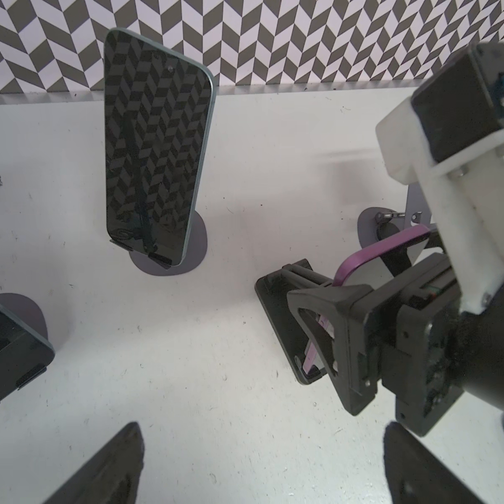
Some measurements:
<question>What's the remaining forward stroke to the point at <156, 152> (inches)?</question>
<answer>6.1 inches</answer>
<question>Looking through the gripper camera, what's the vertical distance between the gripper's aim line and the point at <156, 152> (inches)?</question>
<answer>up: 2.8 inches</answer>
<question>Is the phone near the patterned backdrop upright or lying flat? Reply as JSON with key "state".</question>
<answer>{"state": "upright"}</answer>
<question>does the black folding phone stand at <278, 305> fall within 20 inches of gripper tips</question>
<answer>yep</answer>
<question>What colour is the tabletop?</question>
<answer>The tabletop is white.</answer>
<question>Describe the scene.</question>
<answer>A robot arm with a dark gripper reaches over a white surface, next to a purple-edged object. A phone leans upright on a stand with a rounded base, and part of another device shows at the left edge. A zigzag-patterned backdrop runs along the top.</answer>
